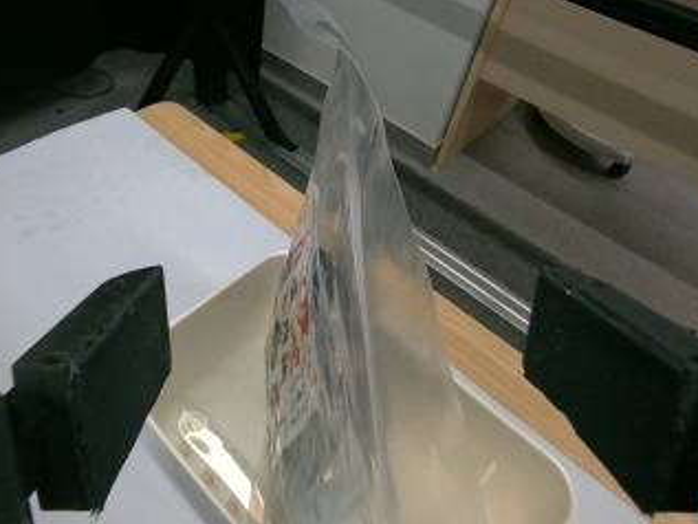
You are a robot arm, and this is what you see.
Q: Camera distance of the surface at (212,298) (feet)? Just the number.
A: 1
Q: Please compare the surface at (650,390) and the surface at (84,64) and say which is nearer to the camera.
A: surface at (650,390)
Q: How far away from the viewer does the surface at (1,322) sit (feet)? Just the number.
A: 1
